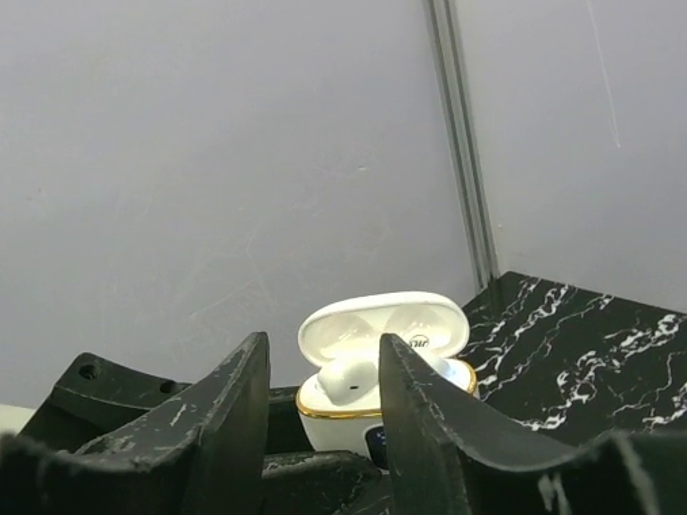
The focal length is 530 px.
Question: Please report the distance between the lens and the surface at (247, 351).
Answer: 0.125 meters

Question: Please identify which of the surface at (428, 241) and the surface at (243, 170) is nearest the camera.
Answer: The surface at (243, 170)

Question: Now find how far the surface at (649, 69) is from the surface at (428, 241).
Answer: 0.370 meters

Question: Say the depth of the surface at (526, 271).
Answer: 0.898 meters

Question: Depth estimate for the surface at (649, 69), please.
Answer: 0.607 meters

